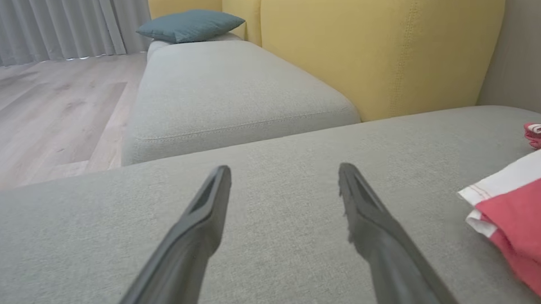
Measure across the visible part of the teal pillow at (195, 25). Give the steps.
Real size ≈ 65.2 cm
Edges: (137, 30), (244, 21)
Size in pixels = √((244 - 137)² + (30 - 21)²) = 107 px
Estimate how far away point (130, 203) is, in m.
0.31
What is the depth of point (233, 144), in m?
0.59
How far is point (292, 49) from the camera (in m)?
1.13
